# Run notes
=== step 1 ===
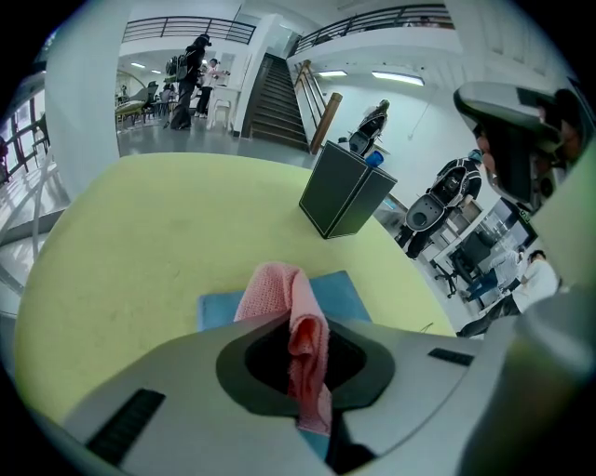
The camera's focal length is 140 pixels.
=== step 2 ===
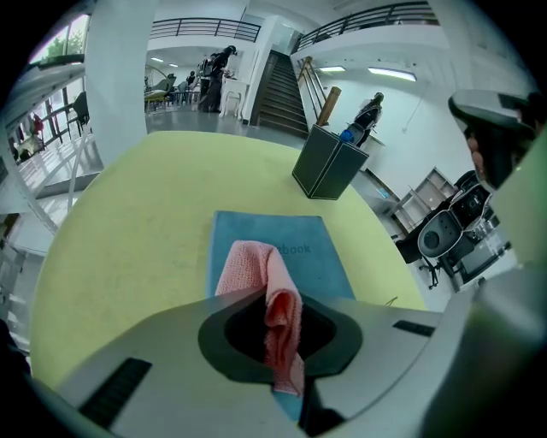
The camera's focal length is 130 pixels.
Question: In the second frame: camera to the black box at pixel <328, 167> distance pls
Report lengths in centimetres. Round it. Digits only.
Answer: 19

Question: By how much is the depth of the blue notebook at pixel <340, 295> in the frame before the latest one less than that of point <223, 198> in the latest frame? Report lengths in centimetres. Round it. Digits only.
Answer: 4

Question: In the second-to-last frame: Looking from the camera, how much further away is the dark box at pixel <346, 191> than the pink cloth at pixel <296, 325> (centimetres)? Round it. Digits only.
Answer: 8

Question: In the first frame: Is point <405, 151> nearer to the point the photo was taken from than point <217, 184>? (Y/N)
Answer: N.

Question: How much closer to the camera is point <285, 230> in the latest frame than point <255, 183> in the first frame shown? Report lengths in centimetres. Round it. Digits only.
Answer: 9

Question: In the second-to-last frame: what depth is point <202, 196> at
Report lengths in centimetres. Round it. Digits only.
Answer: 17

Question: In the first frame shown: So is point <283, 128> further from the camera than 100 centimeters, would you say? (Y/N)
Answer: Y.

